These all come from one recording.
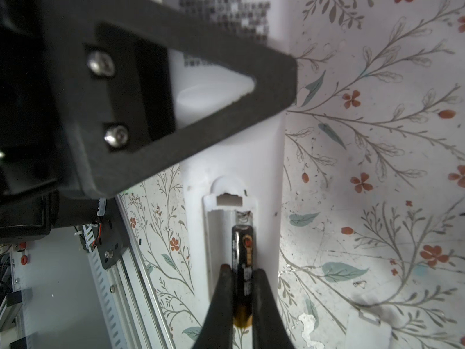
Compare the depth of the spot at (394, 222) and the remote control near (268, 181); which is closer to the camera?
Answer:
remote control near (268, 181)
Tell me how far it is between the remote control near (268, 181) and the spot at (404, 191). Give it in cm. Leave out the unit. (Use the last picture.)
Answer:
11.3
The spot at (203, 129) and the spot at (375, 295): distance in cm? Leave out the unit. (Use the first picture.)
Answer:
16.1
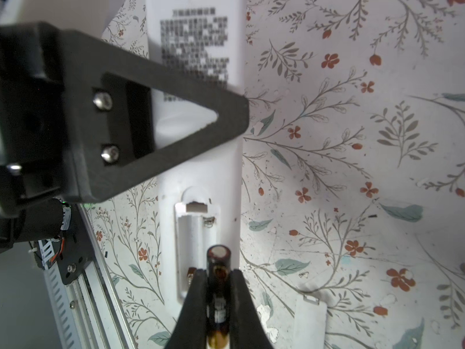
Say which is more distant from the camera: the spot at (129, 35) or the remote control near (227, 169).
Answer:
spot at (129, 35)
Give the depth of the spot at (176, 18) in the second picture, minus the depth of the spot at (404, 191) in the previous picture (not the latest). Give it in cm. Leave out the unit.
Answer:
-4.1
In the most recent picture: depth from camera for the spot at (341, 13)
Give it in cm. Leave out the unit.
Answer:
21.4
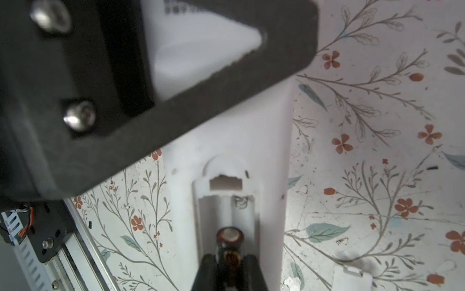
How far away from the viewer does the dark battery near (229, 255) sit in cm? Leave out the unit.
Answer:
8.6
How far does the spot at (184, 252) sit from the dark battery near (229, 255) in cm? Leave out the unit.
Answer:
2.2
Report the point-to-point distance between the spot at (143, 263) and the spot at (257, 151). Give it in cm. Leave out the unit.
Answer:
22.3
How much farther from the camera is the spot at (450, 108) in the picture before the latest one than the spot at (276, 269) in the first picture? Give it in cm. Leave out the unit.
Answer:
7.2
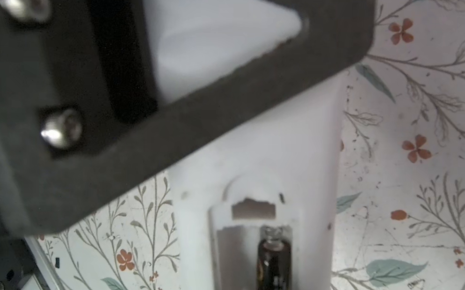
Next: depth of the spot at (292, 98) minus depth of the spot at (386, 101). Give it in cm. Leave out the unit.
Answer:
-9.8
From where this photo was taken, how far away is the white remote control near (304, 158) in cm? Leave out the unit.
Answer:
7.8
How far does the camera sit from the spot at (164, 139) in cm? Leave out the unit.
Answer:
6.6
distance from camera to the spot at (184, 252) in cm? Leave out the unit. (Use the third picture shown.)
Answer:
9.5
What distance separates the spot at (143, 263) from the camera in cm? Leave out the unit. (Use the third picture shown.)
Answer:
23.7
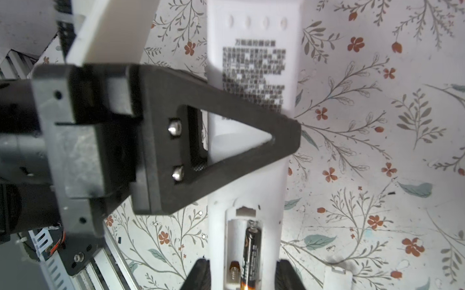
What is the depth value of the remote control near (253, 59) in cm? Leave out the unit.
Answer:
10.9
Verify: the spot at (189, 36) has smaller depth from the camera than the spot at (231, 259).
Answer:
no
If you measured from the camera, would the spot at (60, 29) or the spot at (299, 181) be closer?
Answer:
spot at (60, 29)
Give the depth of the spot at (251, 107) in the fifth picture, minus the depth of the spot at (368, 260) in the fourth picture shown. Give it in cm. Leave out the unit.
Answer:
-6.9
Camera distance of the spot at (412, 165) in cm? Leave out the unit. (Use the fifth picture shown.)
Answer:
20.0
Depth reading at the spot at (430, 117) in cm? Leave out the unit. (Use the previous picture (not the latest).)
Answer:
16.2
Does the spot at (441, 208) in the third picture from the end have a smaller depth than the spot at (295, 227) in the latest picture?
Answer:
yes
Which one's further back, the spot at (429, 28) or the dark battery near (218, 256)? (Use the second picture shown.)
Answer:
spot at (429, 28)
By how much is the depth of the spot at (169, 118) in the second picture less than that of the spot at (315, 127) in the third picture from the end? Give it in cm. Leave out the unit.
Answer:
8.4
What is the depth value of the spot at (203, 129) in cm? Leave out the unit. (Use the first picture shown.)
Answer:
7.1
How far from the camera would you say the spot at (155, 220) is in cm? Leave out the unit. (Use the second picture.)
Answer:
25.8
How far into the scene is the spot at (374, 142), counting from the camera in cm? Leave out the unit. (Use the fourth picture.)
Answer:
17.4
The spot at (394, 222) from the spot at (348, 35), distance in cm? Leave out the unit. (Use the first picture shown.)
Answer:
14.1
